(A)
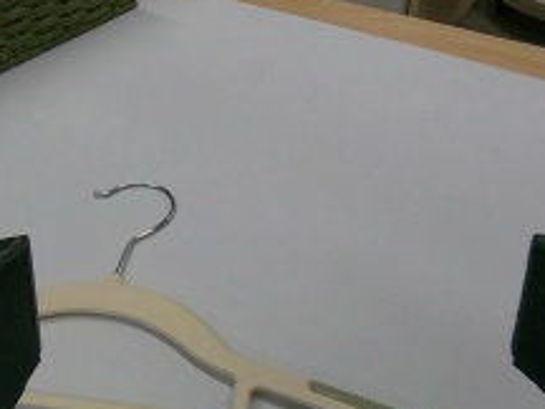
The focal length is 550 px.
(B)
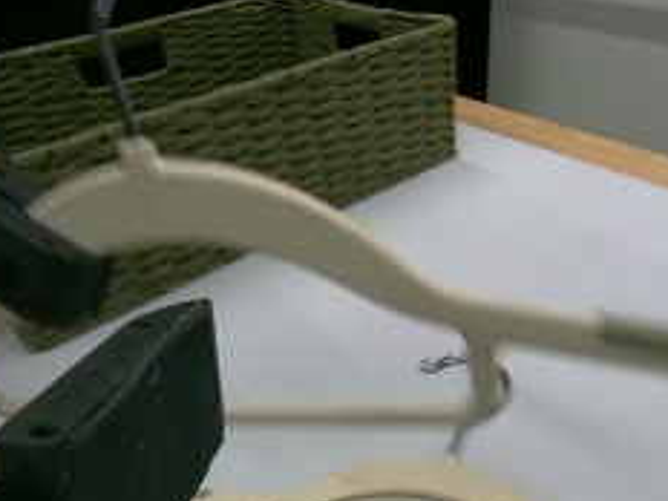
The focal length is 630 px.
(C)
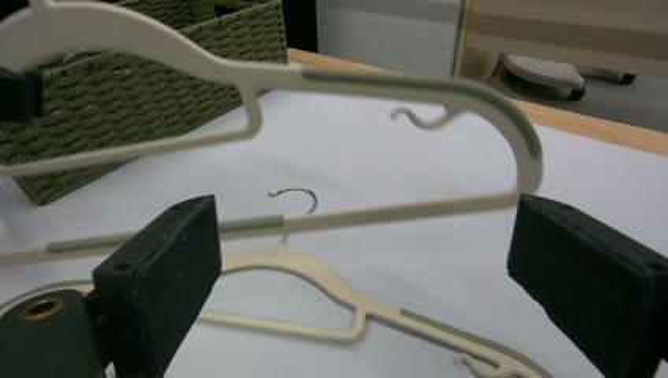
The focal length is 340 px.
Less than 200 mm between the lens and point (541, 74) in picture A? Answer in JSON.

{"answer": false}

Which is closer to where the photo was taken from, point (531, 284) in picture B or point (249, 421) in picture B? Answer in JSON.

{"answer": "point (249, 421) in picture B"}

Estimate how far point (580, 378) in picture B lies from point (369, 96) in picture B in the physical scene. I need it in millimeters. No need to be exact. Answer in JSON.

{"answer_mm": 275}

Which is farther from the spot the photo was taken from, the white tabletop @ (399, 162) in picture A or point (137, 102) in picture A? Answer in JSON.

{"answer": "point (137, 102) in picture A"}

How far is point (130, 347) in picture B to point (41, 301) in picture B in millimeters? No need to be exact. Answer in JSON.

{"answer_mm": 104}

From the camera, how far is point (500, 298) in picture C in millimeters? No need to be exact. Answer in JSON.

{"answer_mm": 242}

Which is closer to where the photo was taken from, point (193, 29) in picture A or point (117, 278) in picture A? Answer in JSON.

{"answer": "point (117, 278) in picture A"}

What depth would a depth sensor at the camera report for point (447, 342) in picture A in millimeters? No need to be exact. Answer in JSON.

{"answer_mm": 249}

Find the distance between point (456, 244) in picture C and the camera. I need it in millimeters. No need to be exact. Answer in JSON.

{"answer_mm": 281}

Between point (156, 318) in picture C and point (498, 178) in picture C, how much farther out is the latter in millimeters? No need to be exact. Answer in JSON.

{"answer_mm": 276}

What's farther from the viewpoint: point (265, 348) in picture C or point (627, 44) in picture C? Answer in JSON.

{"answer": "point (627, 44) in picture C"}

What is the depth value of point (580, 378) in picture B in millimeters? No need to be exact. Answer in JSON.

{"answer_mm": 320}

